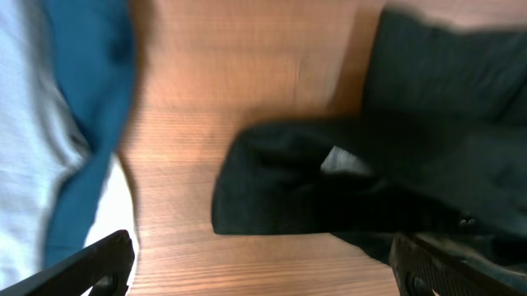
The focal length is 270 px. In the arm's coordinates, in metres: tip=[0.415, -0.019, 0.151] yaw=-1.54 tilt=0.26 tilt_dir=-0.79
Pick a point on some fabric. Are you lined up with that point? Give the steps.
Fabric: at (114, 216)
Spot straight below the gripper: (229, 136)
Offset right in the image ≈ -0.105 m
Offset up in the image ≈ -0.066 m
Image right, in the arm's axes = (cos(yaw), sin(yaw)) = (cos(-1.54), sin(-1.54)) = (0.031, -1.000)
Image up, in the arm's axes = (-sin(yaw), cos(yaw)) = (1.000, 0.031)
Move = offset right * image right + offset up * image up = -0.105 * (0.031, -1.000) + (-0.066) * (1.000, 0.031) = (-0.069, 0.103) m
Goal = tip + move = (0.415, -0.019) + (-0.069, 0.103) = (0.346, 0.084) m
Length of the move = sqrt((-0.069)^2 + 0.103^2) = 0.124 m
Lined up (within 0.02 m)? 0.124 >= 0.02, so no
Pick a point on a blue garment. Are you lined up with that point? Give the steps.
Blue garment: at (90, 23)
Spot straight below the gripper: (229, 136)
Offset right in the image ≈ -0.089 m
Offset up in the image ≈ 0.089 m
Image right, in the arm's axes = (cos(yaw), sin(yaw)) = (cos(-1.54), sin(-1.54)) = (0.031, -1.000)
Image up, in the arm's axes = (-sin(yaw), cos(yaw)) = (1.000, 0.031)
Move = offset right * image right + offset up * image up = -0.089 * (0.031, -1.000) + 0.089 * (1.000, 0.031) = (0.086, 0.092) m
Goal = tip + move = (0.415, -0.019) + (0.086, 0.092) = (0.501, 0.073) m
Length of the move = sqrt(0.086^2 + 0.092^2) = 0.126 m
Lined up (within 0.02 m)? 0.126 >= 0.02, so no
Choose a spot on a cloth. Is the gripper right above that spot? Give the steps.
Cloth: at (464, 76)
Spot straight below the gripper: (229, 136)
Offset right in the image ≈ 0.250 m
Offset up in the image ≈ 0.056 m
Image right, in the arm's axes = (cos(yaw), sin(yaw)) = (cos(-1.54), sin(-1.54)) = (0.031, -1.000)
Image up, in the arm's axes = (-sin(yaw), cos(yaw)) = (1.000, 0.031)
Move = offset right * image right + offset up * image up = 0.250 * (0.031, -1.000) + 0.056 * (1.000, 0.031) = (0.064, -0.248) m
Goal = tip + move = (0.415, -0.019) + (0.064, -0.248) = (0.479, -0.267) m
Length of the move = sqrt(0.064^2 + (-0.248)^2) = 0.256 m
Lined up (within 0.02 m)? 0.256 >= 0.02, so no
